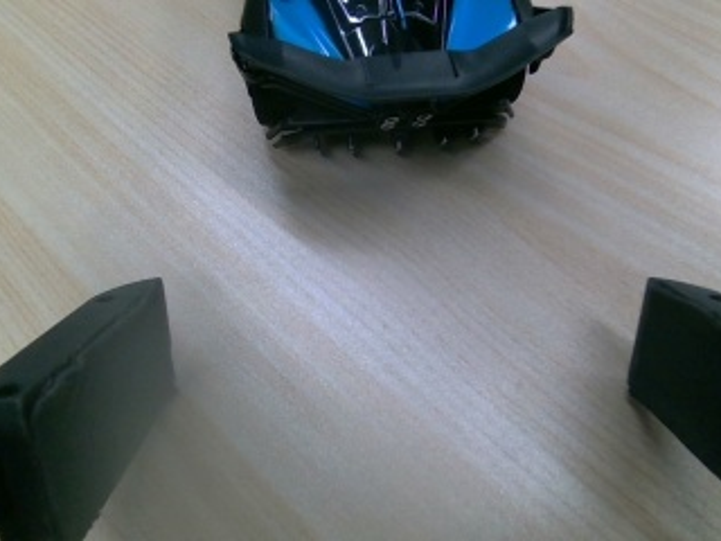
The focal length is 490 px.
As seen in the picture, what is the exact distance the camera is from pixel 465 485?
0.297 ft

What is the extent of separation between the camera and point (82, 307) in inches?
2.84

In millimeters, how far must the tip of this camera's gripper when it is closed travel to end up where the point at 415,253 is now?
11

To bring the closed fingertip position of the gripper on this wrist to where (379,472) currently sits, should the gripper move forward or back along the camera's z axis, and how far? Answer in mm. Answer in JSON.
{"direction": "back", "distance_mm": 21}

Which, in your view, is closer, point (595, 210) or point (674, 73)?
point (595, 210)

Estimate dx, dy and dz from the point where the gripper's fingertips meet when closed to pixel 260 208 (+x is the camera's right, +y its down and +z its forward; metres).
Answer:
(-0.032, -0.021, 0.006)

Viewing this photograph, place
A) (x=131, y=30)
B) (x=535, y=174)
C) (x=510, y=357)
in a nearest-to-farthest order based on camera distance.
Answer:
(x=510, y=357) → (x=535, y=174) → (x=131, y=30)

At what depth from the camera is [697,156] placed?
0.126 meters

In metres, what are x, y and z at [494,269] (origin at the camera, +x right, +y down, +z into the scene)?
(0.030, 0.000, 0.111)

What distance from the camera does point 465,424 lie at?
0.313ft

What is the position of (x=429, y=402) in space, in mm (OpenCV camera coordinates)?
(14, 26, 97)

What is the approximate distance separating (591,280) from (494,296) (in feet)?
0.074

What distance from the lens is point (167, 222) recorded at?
11.7 cm

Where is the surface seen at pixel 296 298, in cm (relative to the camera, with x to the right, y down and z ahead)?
(-1.4, 0.6, 10.8)

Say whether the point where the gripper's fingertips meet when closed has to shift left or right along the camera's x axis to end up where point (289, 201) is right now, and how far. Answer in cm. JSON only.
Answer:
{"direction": "left", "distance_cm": 2.5}

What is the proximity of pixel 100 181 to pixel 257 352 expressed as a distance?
6.3 cm

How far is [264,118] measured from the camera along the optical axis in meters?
0.115

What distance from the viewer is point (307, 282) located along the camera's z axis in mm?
109

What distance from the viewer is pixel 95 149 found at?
12.7 cm

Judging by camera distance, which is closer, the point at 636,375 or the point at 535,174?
the point at 636,375

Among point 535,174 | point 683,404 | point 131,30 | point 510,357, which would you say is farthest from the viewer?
point 131,30

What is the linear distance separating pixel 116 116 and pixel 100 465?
0.102 metres

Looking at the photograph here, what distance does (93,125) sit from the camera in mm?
131

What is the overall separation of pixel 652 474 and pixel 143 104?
0.148 meters

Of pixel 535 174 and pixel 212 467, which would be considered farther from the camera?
pixel 535 174

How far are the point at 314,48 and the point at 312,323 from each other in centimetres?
5.9

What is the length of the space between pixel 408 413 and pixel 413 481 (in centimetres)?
1.2
